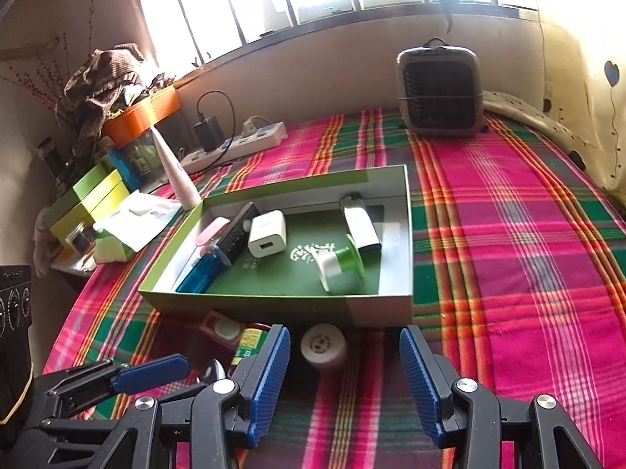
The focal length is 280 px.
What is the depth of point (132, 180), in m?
0.573
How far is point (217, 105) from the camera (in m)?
0.594
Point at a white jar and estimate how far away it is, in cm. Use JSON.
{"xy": [323, 346], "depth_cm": 15.9}
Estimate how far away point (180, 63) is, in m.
0.531
